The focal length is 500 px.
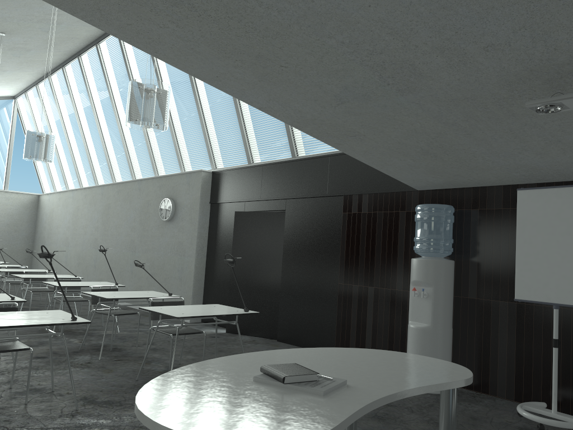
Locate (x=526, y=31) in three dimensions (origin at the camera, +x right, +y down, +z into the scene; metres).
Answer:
(1.16, -0.89, 2.40)

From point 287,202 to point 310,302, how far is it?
4.69ft

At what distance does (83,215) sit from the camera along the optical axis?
1191 cm

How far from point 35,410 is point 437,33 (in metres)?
3.68

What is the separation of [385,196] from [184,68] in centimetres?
308

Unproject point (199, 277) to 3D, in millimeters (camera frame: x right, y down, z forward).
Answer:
(-1443, 1044, 8231)

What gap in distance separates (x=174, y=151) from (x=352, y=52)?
683 cm

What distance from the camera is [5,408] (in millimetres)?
3629

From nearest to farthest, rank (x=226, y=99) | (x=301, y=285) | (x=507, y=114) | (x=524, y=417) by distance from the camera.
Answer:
1. (x=507, y=114)
2. (x=524, y=417)
3. (x=301, y=285)
4. (x=226, y=99)

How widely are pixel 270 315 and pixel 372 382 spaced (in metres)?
5.13

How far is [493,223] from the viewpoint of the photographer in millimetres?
4783

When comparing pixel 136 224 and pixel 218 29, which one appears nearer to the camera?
pixel 218 29

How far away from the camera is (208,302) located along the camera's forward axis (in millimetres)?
8144

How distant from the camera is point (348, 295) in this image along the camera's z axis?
237 inches

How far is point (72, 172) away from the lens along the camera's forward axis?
12987 mm

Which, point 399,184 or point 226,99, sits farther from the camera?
point 226,99

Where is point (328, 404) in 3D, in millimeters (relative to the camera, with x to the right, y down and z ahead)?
(141, 639, 1675)

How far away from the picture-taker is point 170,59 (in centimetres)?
332

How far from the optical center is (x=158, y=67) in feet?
29.1

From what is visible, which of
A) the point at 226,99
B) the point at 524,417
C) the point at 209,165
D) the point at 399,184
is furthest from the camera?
the point at 209,165

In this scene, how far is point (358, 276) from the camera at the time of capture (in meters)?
5.92

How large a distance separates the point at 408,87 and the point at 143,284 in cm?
744
